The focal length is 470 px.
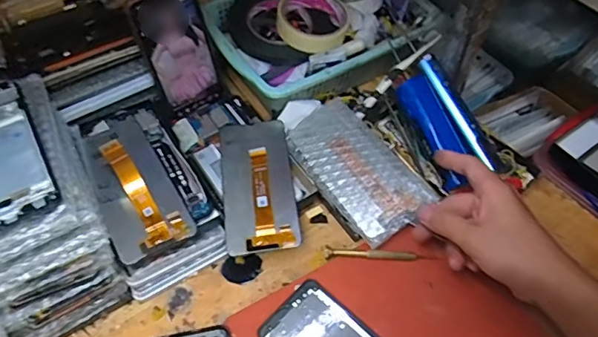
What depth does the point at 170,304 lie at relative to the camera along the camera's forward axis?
0.448 m

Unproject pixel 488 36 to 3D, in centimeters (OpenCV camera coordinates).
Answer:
(32.3, -22.6, 80.6)

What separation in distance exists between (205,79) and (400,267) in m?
0.300

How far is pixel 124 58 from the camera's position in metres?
0.496

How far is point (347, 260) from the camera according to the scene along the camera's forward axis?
0.468m

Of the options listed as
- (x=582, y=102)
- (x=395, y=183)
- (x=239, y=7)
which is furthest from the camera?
(x=582, y=102)

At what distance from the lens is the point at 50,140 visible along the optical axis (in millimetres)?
392

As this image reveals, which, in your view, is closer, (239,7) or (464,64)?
(464,64)

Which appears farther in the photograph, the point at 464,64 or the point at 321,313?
the point at 464,64

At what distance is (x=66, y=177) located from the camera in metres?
0.371

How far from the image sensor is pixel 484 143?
0.526m

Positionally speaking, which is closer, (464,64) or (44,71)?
(44,71)

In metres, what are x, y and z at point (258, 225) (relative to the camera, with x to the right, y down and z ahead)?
(-0.039, 0.054, 0.452)

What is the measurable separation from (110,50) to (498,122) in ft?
1.754

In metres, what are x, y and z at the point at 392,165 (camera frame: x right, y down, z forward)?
(0.099, -0.004, 0.502)

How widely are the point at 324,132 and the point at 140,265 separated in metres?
0.237

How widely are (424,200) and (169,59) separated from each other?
307 millimetres

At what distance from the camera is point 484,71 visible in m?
0.762

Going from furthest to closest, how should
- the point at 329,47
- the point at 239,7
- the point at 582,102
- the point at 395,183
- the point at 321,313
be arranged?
the point at 582,102 → the point at 239,7 → the point at 329,47 → the point at 395,183 → the point at 321,313

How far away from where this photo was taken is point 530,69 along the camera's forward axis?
0.797 metres

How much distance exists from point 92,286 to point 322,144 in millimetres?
267

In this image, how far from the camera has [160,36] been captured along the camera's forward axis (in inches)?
19.76

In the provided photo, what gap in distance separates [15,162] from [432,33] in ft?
1.455
